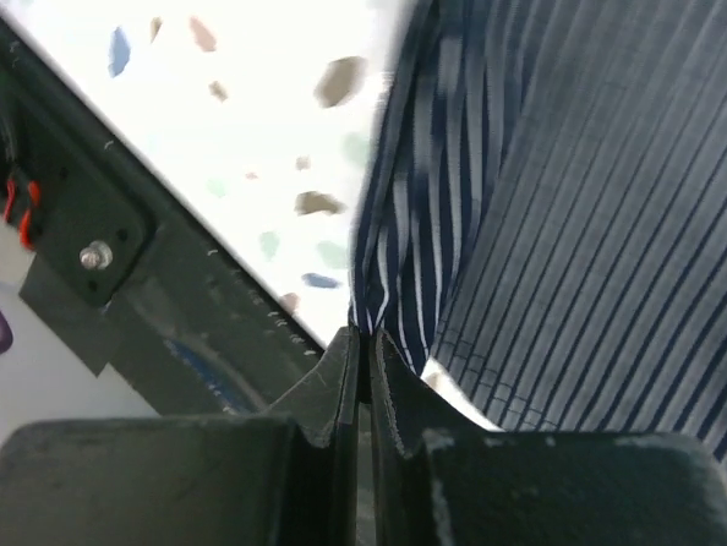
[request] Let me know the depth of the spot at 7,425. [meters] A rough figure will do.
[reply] 0.34
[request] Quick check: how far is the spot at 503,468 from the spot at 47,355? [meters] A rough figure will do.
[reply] 0.33
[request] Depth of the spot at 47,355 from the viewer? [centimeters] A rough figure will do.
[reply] 29
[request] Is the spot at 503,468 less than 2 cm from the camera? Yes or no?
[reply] no
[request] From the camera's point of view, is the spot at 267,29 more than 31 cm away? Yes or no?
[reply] no
